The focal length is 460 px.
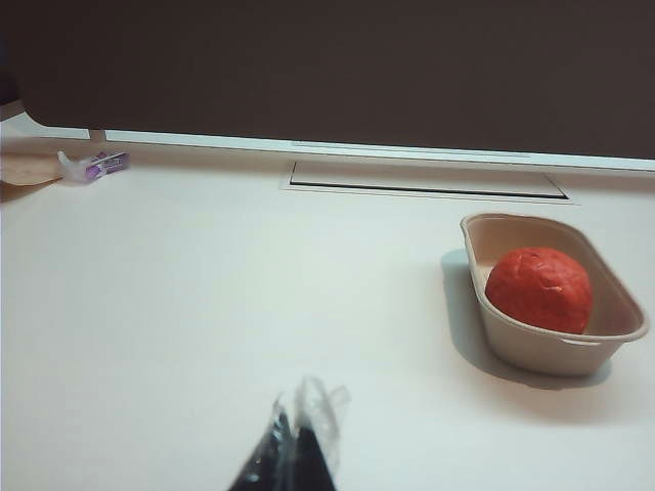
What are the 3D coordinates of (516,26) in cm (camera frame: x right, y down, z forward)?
(24.4, -30.0, 63.3)

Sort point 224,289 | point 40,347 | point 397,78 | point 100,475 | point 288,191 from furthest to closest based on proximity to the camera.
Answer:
point 397,78
point 288,191
point 224,289
point 40,347
point 100,475

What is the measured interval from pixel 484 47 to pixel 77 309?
0.595 metres

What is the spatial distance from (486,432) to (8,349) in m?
0.334

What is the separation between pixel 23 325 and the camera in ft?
1.175

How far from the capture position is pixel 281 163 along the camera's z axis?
0.709 m

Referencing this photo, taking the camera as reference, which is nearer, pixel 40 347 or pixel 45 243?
pixel 40 347

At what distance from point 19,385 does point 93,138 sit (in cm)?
54.7

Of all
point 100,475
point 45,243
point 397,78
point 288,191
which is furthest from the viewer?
point 397,78

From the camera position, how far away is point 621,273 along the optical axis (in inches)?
18.35

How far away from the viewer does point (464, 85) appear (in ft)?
2.223

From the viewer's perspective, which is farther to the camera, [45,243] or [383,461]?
[45,243]

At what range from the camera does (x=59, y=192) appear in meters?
0.573

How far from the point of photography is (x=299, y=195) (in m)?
0.601

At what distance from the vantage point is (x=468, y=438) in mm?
286

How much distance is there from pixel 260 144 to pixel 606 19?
52.2 cm

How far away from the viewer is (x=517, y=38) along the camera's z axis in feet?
2.104

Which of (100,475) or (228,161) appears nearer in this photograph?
(100,475)

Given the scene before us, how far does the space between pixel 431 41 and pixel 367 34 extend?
0.088 meters

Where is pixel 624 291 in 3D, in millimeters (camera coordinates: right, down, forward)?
(214, 33, 347)

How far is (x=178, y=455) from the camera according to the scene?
26.7 centimetres

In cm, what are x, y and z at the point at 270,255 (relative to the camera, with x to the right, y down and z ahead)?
(-6.6, 0.8, 46.6)

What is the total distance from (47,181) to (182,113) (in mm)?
215
